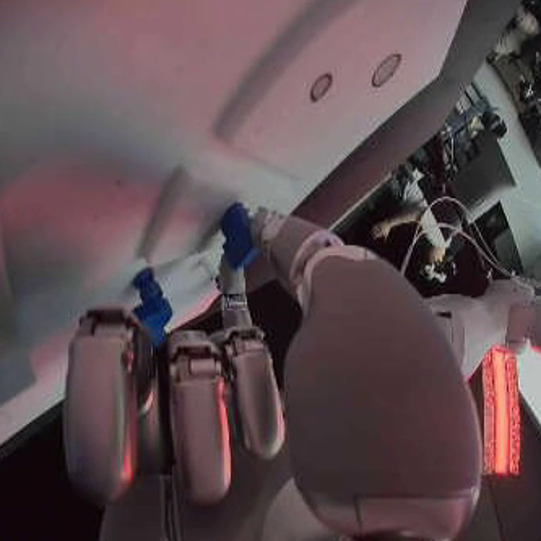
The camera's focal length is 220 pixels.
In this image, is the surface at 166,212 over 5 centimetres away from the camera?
Yes

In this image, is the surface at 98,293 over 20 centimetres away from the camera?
No

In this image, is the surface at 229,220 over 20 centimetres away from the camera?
No

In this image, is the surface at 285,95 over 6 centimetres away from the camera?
Yes

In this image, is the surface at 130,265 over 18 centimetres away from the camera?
No

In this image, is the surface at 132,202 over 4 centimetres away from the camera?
Yes

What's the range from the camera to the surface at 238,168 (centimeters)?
10.6 centimetres

